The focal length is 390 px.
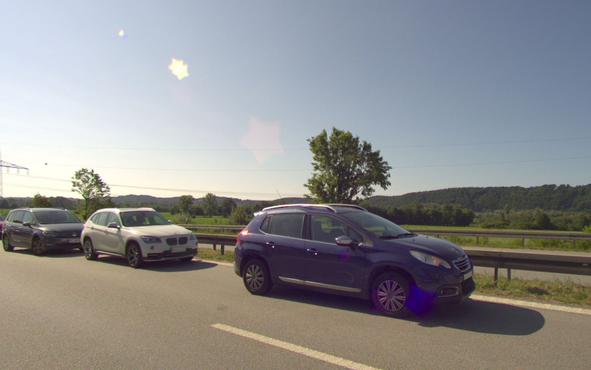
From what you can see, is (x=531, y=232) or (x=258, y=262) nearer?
(x=258, y=262)

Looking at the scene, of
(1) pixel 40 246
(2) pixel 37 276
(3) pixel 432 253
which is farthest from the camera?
(1) pixel 40 246

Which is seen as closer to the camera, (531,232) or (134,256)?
(134,256)

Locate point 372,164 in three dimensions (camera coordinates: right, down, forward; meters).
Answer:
(5.96, -1.54, 30.57)

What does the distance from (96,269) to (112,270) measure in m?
0.72

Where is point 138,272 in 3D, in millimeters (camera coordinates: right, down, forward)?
(-3803, 2064, 9457)

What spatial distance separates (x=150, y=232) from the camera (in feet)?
33.6

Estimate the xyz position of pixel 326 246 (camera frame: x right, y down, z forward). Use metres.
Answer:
(0.47, 0.90, 5.93)

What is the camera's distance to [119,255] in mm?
10521

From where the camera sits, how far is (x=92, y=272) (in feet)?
31.5

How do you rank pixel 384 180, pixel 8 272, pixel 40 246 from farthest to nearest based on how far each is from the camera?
pixel 384 180 → pixel 40 246 → pixel 8 272

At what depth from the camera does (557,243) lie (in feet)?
65.7

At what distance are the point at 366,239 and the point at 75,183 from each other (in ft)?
222

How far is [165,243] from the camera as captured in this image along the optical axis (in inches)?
397

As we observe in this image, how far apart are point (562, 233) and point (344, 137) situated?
52.9 feet

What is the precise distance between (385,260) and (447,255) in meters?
0.79

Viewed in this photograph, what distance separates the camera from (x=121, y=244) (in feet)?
34.5

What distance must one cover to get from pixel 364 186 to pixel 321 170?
16.4 ft

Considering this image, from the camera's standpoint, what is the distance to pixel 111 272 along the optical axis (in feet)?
31.7

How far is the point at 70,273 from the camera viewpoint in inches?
373

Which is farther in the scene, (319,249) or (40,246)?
(40,246)

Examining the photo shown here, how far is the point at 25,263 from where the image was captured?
11.6 m

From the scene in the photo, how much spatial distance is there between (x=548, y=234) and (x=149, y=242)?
666 inches
